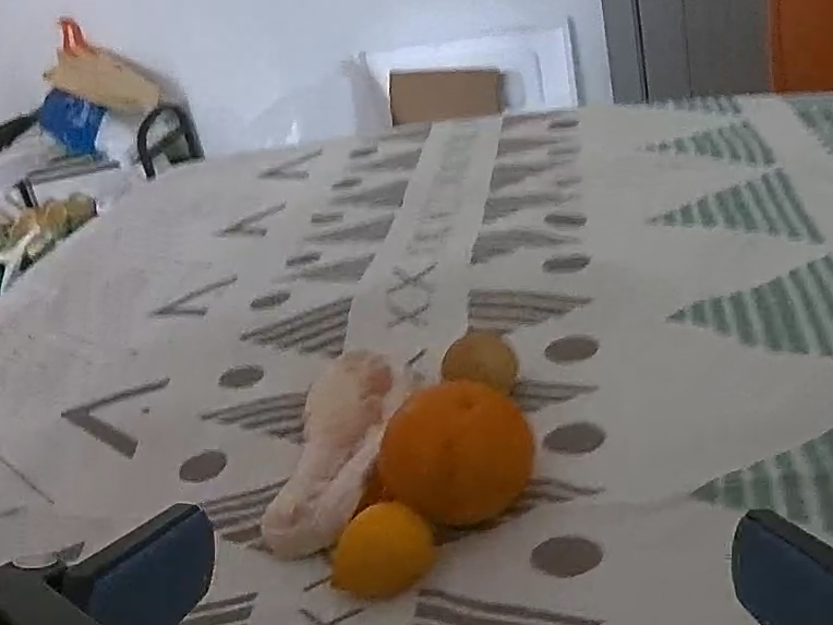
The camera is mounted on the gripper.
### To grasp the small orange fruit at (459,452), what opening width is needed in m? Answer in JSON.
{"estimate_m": 0.041}

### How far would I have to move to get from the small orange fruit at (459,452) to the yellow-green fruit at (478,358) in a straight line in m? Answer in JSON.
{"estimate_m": 0.055}

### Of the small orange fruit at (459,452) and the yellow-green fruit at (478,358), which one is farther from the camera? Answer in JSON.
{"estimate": "yellow-green fruit"}

